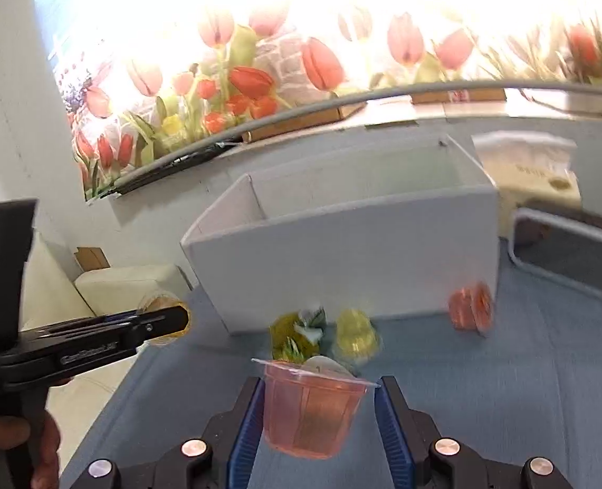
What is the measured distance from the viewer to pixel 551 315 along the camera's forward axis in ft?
0.743

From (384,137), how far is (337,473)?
1.662ft

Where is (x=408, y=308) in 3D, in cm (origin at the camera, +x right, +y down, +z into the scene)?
(10.0, 5.8, 28.5)

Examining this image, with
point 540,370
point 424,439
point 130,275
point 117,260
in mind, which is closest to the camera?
point 424,439

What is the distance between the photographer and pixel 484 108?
0.492 meters

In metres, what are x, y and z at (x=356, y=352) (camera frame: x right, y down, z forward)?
(0.047, 0.091, 0.263)

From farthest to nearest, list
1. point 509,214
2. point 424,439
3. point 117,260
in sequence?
point 117,260, point 509,214, point 424,439

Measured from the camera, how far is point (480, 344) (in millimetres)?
231

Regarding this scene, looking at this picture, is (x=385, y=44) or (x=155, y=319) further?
(x=385, y=44)

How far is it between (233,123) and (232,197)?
0.798 feet

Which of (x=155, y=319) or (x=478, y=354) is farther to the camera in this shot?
(x=478, y=354)

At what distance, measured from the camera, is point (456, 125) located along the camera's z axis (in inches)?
18.55

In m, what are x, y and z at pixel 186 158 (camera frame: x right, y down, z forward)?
(-0.253, -0.198, 0.676)

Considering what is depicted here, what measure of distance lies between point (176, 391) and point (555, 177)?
1.582 feet

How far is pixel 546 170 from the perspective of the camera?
0.299m

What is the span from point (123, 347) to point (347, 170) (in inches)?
14.06

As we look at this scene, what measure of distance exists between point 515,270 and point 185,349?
1.250ft

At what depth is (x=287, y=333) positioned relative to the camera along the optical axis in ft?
0.881

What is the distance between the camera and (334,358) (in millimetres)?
270

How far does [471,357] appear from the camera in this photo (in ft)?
0.734

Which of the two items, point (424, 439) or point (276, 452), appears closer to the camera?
point (424, 439)

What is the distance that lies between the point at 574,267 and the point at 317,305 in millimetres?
265

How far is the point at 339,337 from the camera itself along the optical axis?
0.271 m
